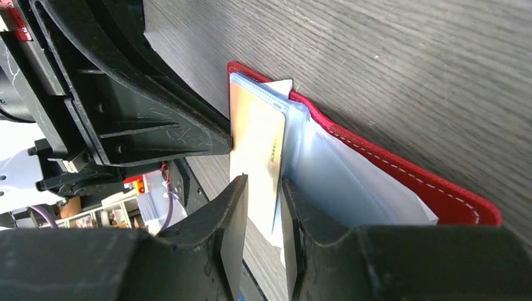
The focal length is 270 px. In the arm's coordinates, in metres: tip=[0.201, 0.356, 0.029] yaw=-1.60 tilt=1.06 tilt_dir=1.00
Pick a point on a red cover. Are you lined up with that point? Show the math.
Red cover: pixel (460, 208)
Going straight down, the gripper lands at: (272, 178)
Gap right in the image ≈ 0.086 m
Gap up in the image ≈ 0.029 m (measured parallel to the ground, though from here the point appears below the landing spot)
Image right, in the arm's axes = (cos(yaw), sin(yaw)) = (cos(-1.60), sin(-1.60)) = (-0.029, -1.000)
Image up, in the arm's axes = (-sin(yaw), cos(yaw)) = (1.000, -0.029)
Move = gap right × image right + gap up × image up = 0.086 × (-0.029, -1.000) + 0.029 × (1.000, -0.029) = (0.027, -0.087) m
New position = tip + move = (0.201, 0.356) + (0.027, -0.087) = (0.228, 0.269) m
Length of the move = √(0.027² + (-0.087)²) = 0.091 m
Lined up (within 0.02 m)? 0.091 ≥ 0.02, so no
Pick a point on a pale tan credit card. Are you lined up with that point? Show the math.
Pale tan credit card: pixel (257, 120)
Going straight down, the gripper lands at: (272, 178)
Gap right in the image ≈ -0.016 m
Gap up in the image ≈ 0.030 m
Image right, in the arm's axes = (cos(yaw), sin(yaw)) = (cos(-1.60), sin(-1.60)) = (-0.029, -1.000)
Image up, in the arm's axes = (-sin(yaw), cos(yaw)) = (1.000, -0.029)
Move = gap right × image right + gap up × image up = -0.016 × (-0.029, -1.000) + 0.030 × (1.000, -0.029) = (0.030, 0.015) m
New position = tip + move = (0.201, 0.356) + (0.030, 0.015) = (0.231, 0.371) m
Length of the move = √(0.030² + 0.015²) = 0.034 m
Lined up (within 0.02 m)? 0.034 ≥ 0.02, so no
